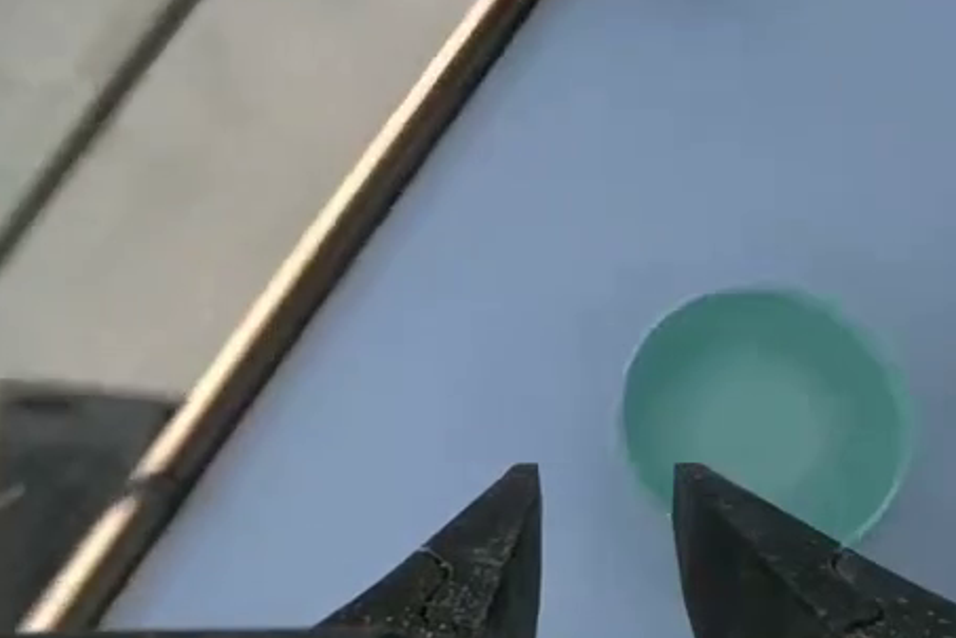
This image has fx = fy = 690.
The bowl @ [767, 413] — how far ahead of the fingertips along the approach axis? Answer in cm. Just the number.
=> 29.6
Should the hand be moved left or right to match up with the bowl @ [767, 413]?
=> right
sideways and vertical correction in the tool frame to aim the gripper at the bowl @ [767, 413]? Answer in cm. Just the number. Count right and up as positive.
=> 12.8, -11.1
